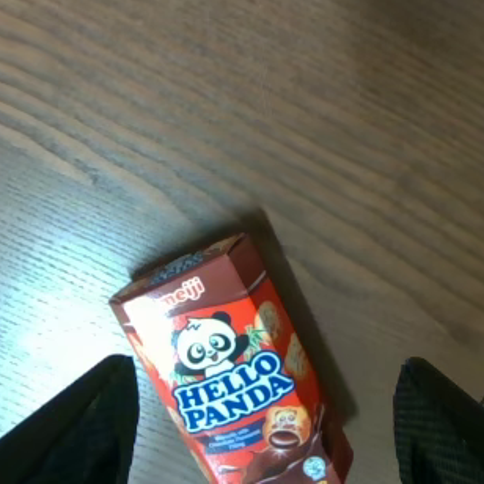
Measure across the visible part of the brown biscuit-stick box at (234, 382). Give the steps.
Actual size ≈ 7.4 cm
Endpoints: (170, 413), (303, 350)
Apparent size = √((303 − 170)² + (413 − 350)²) = 147 px
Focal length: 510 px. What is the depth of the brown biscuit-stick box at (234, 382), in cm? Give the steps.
Depth = focal length × actual size ÷ apparent size = 510 × 7.4 ÷ 147 = 25.7 cm
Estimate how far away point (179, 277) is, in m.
0.242
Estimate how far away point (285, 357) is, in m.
0.254
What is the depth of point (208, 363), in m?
0.249
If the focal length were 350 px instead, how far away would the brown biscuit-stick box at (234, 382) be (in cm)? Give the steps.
Depth = focal length × actual size ÷ apparent size = 350 × 7.4 ÷ 147 = 17.6 cm
